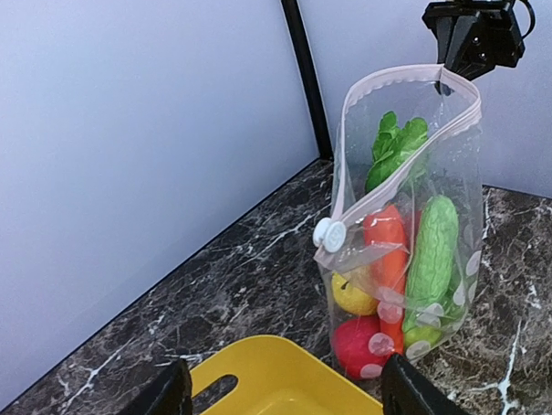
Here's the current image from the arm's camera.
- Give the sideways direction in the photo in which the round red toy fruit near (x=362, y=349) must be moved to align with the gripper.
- left
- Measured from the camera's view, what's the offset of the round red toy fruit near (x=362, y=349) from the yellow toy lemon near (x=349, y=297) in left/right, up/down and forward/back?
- 1.3 cm right / 5.3 cm down / 1.6 cm back
